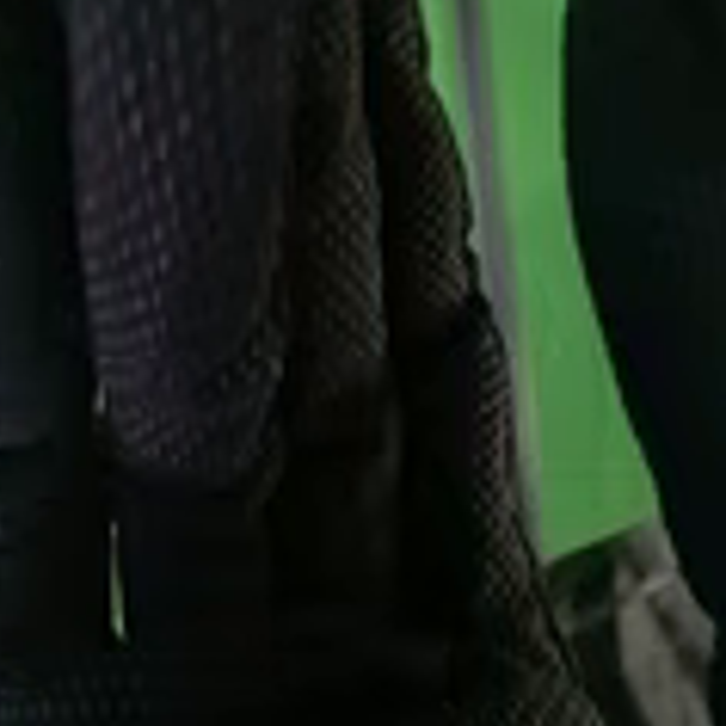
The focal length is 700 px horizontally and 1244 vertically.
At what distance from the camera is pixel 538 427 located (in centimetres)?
146.1

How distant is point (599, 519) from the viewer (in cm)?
149.4

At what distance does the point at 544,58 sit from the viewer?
4.221 ft

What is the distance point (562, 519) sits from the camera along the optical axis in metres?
1.50
